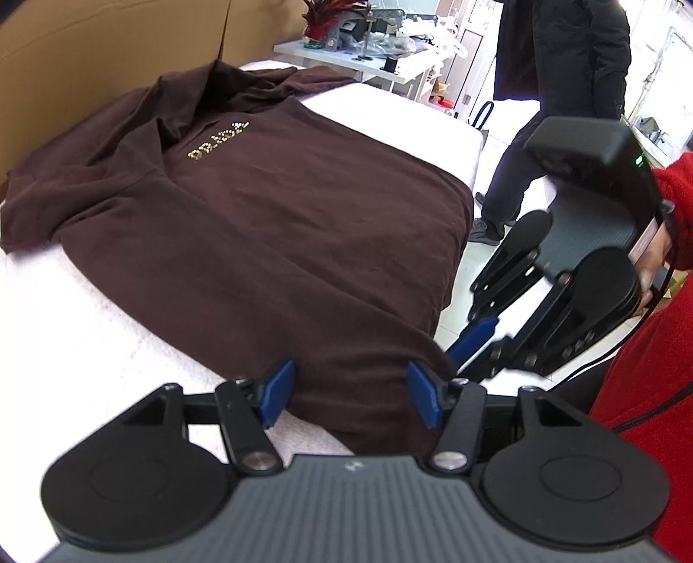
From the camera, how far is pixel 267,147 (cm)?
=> 27.1
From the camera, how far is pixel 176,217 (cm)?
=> 19.3
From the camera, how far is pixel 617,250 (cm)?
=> 12.8
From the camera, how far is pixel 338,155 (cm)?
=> 28.4
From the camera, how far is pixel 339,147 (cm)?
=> 29.4
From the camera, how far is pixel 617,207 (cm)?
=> 13.1
